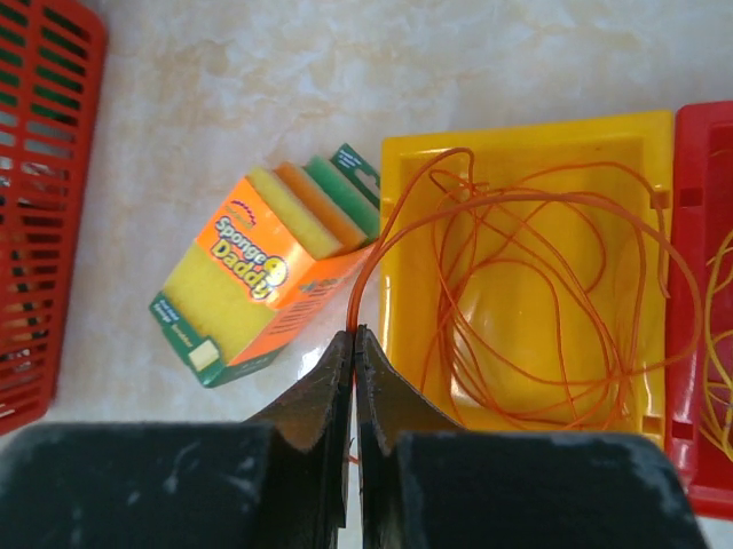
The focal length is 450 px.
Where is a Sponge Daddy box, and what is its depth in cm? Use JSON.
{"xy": [250, 283], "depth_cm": 26.1}
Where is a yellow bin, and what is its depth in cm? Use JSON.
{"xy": [505, 303], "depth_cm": 26.7}
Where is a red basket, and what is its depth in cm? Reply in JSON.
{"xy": [52, 39], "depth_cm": 35.1}
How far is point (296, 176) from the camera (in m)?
0.274
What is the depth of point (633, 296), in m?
0.184
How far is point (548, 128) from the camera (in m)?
0.187
